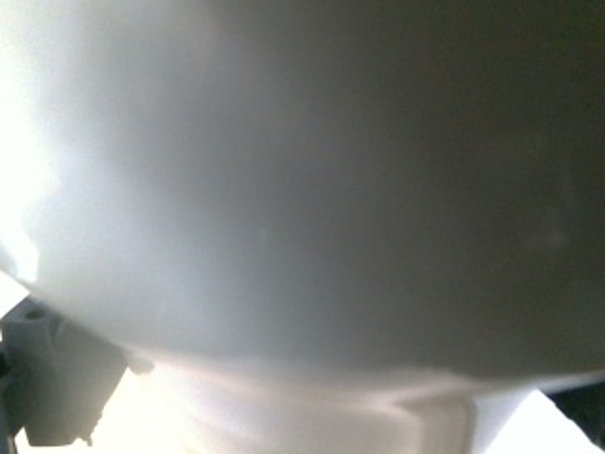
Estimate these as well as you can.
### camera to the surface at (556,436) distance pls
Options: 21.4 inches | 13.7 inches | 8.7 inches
8.7 inches

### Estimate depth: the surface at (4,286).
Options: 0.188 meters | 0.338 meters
0.338 meters

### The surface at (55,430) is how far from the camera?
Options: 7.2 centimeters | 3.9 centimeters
7.2 centimeters

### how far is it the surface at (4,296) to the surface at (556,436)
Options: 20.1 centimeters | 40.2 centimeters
40.2 centimeters

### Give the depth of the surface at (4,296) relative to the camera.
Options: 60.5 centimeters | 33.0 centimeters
33.0 centimeters

